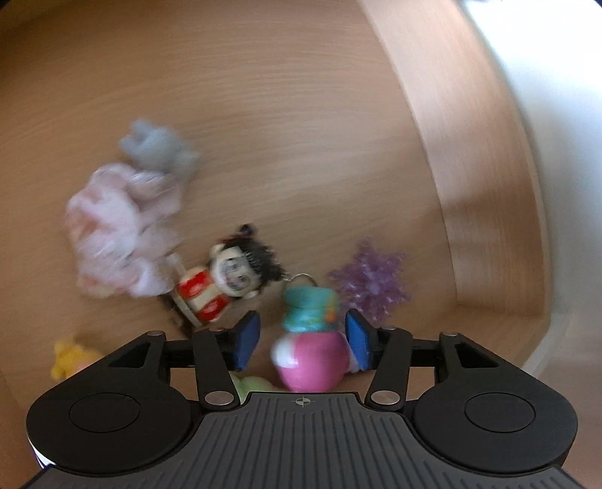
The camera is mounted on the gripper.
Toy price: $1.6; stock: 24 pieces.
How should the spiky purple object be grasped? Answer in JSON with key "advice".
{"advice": "Grip it gently around its middle so the spikes don't bend."}
Say the depth of the spot at 392,168.
Its depth is about 19.0cm.
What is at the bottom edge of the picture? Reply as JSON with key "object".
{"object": "black robot gripper"}
Compare the black-haired doll keychain near 226,278 with the spot at 399,146: which one is closer to the camera?
That's the black-haired doll keychain near 226,278.
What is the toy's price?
$1.6
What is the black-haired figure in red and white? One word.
Doll
